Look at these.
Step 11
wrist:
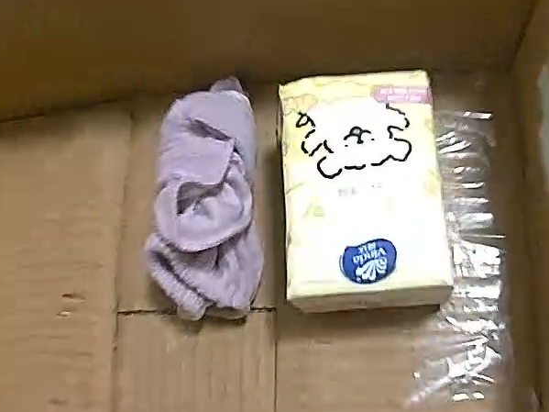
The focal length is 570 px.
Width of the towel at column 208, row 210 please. 47 mm
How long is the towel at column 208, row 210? 106 mm
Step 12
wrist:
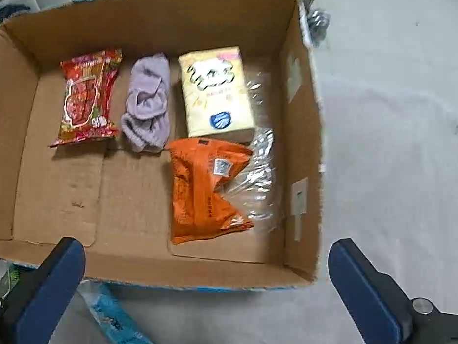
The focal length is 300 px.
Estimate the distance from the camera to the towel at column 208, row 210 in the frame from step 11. 244 mm
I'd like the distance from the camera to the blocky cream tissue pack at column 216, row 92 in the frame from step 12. 306 mm
